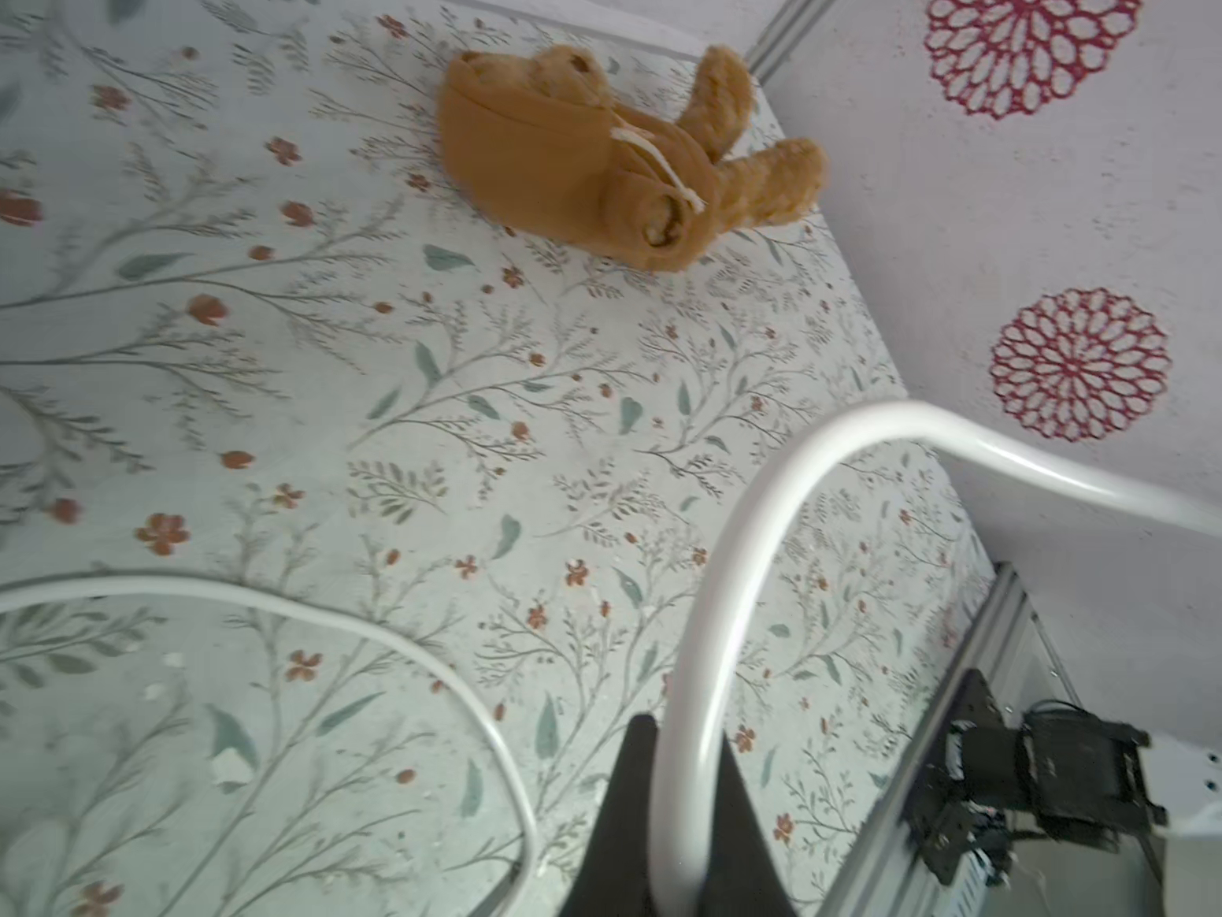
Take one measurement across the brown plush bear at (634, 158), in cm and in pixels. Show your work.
Actual span ≈ 29.9 cm
Edge pixels: (439, 155), (826, 161)
Span in the image = √((826 − 439)² + (161 − 155)²) = 387 px
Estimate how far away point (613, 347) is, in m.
0.404
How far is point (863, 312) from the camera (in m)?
0.660
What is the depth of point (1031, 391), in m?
0.671
